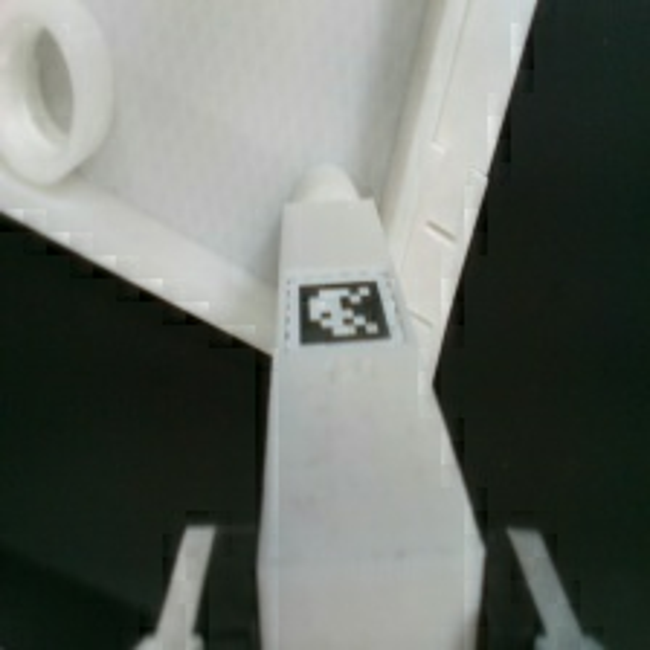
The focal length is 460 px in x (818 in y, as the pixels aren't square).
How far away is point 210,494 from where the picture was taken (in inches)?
8.43

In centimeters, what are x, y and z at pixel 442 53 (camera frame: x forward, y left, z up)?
(15.5, -3.8, 5.0)

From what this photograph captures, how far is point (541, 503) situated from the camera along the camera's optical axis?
22.6 cm

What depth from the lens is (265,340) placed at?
0.172 meters

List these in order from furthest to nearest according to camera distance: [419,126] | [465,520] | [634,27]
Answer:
[634,27] > [419,126] > [465,520]

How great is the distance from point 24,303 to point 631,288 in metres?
0.262

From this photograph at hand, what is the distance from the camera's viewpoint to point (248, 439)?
0.210 metres

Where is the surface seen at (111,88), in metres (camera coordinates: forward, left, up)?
(0.174, 0.082, 0.049)

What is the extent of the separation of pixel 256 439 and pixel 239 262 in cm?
4.8

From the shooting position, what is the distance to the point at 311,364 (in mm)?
90

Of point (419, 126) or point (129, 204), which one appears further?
point (129, 204)

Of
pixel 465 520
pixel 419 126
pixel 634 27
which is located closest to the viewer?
pixel 465 520

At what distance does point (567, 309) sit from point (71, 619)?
0.248 meters

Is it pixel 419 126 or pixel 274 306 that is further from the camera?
pixel 274 306

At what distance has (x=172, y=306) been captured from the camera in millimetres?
195

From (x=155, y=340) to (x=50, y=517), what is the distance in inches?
2.84

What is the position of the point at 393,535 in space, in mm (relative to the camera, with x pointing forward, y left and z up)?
(66, -9, -17)

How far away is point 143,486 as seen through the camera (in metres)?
0.211

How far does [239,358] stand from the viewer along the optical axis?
20.1cm

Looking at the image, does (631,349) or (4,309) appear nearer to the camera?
(4,309)

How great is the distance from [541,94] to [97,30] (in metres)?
0.172

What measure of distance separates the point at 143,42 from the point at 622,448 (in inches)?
9.31

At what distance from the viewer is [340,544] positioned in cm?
6.5
